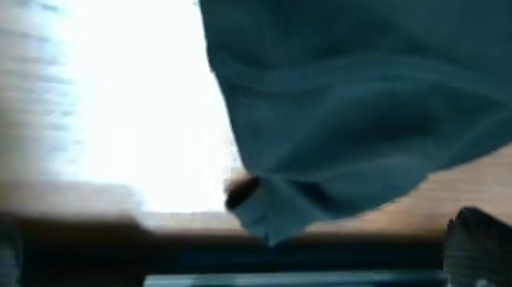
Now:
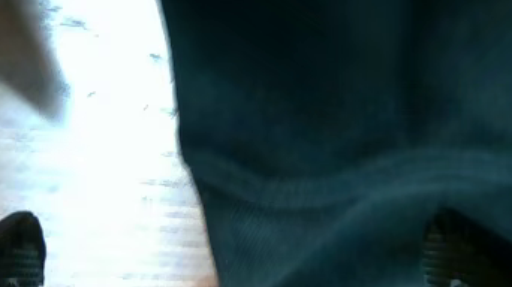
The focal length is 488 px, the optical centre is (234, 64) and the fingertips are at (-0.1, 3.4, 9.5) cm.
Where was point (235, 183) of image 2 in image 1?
[245, 77]
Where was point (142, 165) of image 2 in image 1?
[192, 85]
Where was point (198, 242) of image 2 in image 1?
[228, 142]
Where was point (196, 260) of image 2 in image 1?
[228, 157]
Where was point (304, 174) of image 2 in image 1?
[285, 66]
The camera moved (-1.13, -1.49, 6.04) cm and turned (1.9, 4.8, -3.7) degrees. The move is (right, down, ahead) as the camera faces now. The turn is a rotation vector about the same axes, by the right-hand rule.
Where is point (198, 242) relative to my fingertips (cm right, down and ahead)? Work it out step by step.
Same point in image 1: (228, 142)
Lens distortion: small
Corrected for the turn = (228, 142) rotated by (-1.9, -4.8, 3.7) degrees = (181, 157)
Parallax in y = 157 - 242 = -85 px
Pixels from centre = 157 - 64 = 93 px
Depth = (focal length * move down - pixels from centre * move ahead) / parallax = (488 * (-1.49) - 93 * 6.04) / (-85) = (-727.12 - 561.72) / (-85) = -1288.84 / (-85) = 15.2 cm
Right of the camera = (x - centre x) * depth / focal length = (198 - 234) * 15.2 / 488 = -1.1 cm
Down from the camera = (y - centre y) * depth / focal length = (242 - 64) * 15.2 / 488 = 5.5 cm
Offset = (right, down, depth) - fingertips = (-1.1, 5.5, 15.2) - (-0.1, 3.4, 9.5) = (-1.0, 2.1, 5.7) cm
Would the fingertips close on that exact spot? no
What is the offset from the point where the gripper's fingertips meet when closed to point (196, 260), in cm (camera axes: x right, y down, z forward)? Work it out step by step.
Same point in image 1: (228, 157)
Lens distortion: small
Corrected for the turn = (228, 157) rotated by (-1.9, -4.8, 3.7) degrees = (180, 172)
Parallax in y = 172 - 260 = -88 px
Pixels from centre = 172 - 64 = 108 px
Depth = (focal length * move down - pixels from centre * move ahead) / parallax = (488 * (-1.49) - 108 * 6.04) / (-88) = (-727.12 - 652.32) / (-88) = -1379.44 / (-88) = 15.7 cm
Right of the camera = (x - centre x) * depth / focal length = (196 - 234) * 15.7 / 488 = -1.2 cm
Down from the camera = (y - centre y) * depth / focal length = (260 - 64) * 15.7 / 488 = 6.3 cm
Offset = (right, down, depth) - fingertips = (-1.2, 6.3, 15.7) - (-0.1, 3.4, 9.5) = (-1.1, 2.9, 6.2) cm
Would the fingertips close on that exact spot? no
